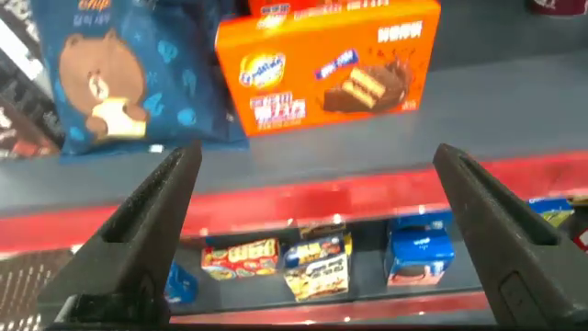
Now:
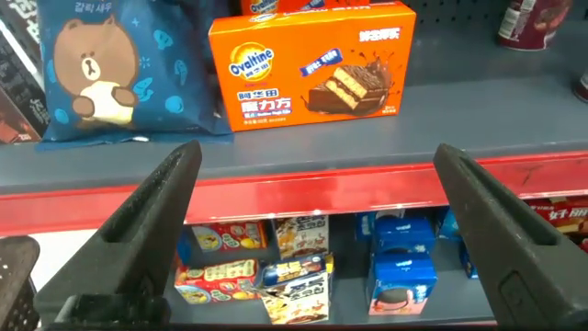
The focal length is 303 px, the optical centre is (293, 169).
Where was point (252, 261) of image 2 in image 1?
[272, 241]
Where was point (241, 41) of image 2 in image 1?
[250, 50]
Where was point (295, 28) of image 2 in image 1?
[307, 33]
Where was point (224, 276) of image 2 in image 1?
[247, 256]
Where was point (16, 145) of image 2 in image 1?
[37, 159]
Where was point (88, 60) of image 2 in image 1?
[95, 79]
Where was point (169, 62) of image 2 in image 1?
[177, 74]
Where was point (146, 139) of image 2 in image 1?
[161, 148]
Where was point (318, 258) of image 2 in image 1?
[337, 240]
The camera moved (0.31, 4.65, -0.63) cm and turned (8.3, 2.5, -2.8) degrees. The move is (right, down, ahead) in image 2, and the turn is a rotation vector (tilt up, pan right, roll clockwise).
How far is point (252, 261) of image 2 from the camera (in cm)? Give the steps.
Same point in image 1: (272, 241)
Lens distortion: small
Without the rotation = (272, 241) rotated by (-8.3, -2.5, 2.8) degrees = (253, 288)
Disparity in y = 288 - 261 = 27 px
Pixels from centre = 288 - 169 = 119 px
Depth = (focal length * move down - pixels from centre * move ahead) / disparity = (303 * 4.65 - 119 * (-0.63)) / 27 = (1408.95 - (-74.97)) / 27 = 1483.92 / 27 = 55.0 cm
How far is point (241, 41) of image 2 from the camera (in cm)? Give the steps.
Same point in image 1: (250, 50)
Lens distortion: small
Without the rotation = (250, 50) rotated by (-8.3, -2.5, 2.8) degrees = (243, 95)
Disparity in y = 95 - 41 = 54 px
Pixels from centre = 95 - 169 = -74 px
Depth = (focal length * move down - pixels from centre * move ahead) / disparity = (303 * 4.65 - (-74) * (-0.63)) / 54 = (1408.95 - 46.62) / 54 = 1362.33 / 54 = 25.2 cm
